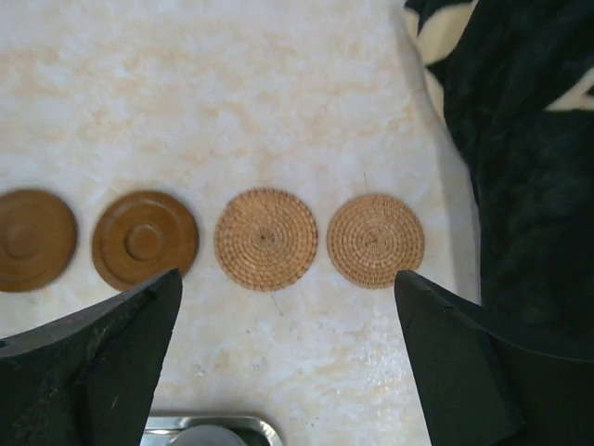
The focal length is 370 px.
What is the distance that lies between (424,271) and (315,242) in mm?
116

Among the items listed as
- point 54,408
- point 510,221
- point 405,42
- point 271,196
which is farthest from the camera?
point 405,42

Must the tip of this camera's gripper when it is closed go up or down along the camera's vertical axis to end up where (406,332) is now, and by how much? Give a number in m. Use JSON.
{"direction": "down", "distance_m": 0.019}

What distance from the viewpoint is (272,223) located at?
380 millimetres

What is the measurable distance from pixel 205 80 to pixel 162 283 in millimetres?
343

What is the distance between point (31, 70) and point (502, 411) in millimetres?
538

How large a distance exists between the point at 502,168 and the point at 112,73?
421mm

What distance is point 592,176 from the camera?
0.227 meters

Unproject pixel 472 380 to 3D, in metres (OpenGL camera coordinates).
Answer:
(0.043, -0.038, -0.088)

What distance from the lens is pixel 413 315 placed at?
0.421 feet

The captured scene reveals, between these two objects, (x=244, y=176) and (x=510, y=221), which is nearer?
(x=510, y=221)

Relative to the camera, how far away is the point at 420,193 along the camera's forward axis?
0.388 meters

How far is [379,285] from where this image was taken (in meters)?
0.368

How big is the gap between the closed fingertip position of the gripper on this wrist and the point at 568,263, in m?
0.208

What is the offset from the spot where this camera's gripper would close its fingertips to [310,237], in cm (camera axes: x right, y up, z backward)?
(1.8, 0.8, -22.8)

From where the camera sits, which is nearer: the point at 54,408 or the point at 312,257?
the point at 54,408

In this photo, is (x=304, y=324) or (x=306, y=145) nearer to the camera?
(x=304, y=324)

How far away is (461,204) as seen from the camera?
385 mm

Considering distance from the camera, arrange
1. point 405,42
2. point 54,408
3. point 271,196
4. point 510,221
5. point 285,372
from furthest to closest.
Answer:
1. point 405,42
2. point 271,196
3. point 285,372
4. point 510,221
5. point 54,408

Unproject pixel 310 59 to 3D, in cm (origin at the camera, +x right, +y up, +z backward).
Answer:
(1.6, 19.1, -41.7)

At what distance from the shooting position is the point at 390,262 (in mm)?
371

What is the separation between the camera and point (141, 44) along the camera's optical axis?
42.3 centimetres

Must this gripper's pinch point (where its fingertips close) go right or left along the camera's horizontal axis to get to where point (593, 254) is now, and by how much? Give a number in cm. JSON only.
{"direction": "right", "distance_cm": 19.1}

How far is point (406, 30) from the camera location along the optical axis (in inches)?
16.68

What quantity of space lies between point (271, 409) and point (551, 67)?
0.366 m

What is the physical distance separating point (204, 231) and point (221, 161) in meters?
0.079

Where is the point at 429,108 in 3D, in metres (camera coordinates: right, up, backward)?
(0.148, 0.132, -0.406)
